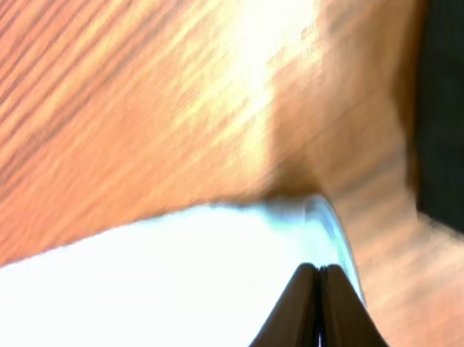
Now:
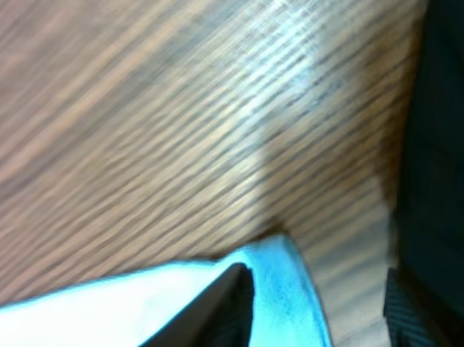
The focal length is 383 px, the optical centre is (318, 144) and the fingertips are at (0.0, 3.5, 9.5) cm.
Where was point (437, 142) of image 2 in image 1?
[451, 61]
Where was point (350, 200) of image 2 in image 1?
[364, 127]
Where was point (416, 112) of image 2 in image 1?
[432, 29]
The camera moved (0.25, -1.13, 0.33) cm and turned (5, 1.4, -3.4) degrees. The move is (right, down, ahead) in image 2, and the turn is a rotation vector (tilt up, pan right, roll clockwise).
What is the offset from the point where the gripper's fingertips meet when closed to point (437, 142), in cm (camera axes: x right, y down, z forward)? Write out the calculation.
Same point in image 1: (451, 61)
Lens distortion: small
Corrected for the turn = (451, 61) rotated by (-5, -1.4, 3.4) degrees = (442, 103)
Parallax in y = 103 - 142 = -39 px
Pixels from centre = 103 - 144 = -41 px
Depth = (focal length * move down - pixels from centre * move ahead) / parallax = (383 * (-1.13) - (-41) * 0.33) / (-39) = (-432.79 - (-13.53)) / (-39) = -419.26 / (-39) = 10.8 cm
Right of the camera = (x - centre x) * depth / focal length = (437 - 318) * 10.8 / 383 = 3.4 cm
Down from the camera = (y - centre y) * depth / focal length = (142 - 144) * 10.8 / 383 = -0.1 cm
Offset = (right, down, depth) - fingertips = (3.4, -0.1, 10.8) - (0.0, 3.5, 9.5) = (3.4, -3.6, 1.3) cm
Is that point where the fingertips would close? no
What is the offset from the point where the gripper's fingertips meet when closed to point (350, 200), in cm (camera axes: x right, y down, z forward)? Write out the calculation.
Same point in image 1: (364, 127)
Lens distortion: small
Corrected for the turn = (364, 127) rotated by (-5, -1.4, 3.4) degrees = (354, 163)
Parallax in y = 163 - 200 = -37 px
Pixels from centre = 163 - 144 = 19 px
Depth = (focal length * move down - pixels from centre * move ahead) / parallax = (383 * (-1.13) - 19 * 0.33) / (-37) = (-432.79 - 6.27) / (-37) = -439.06 / (-37) = 11.9 cm
Right of the camera = (x - centre x) * depth / focal length = (350 - 318) * 11.9 / 383 = 1.0 cm
Down from the camera = (y - centre y) * depth / focal length = (200 - 144) * 11.9 / 383 = 1.7 cm
Offset = (right, down, depth) - fingertips = (1.0, 1.7, 11.9) - (0.0, 3.5, 9.5) = (1.0, -1.8, 2.4) cm
Is that point where the fingertips would close? no
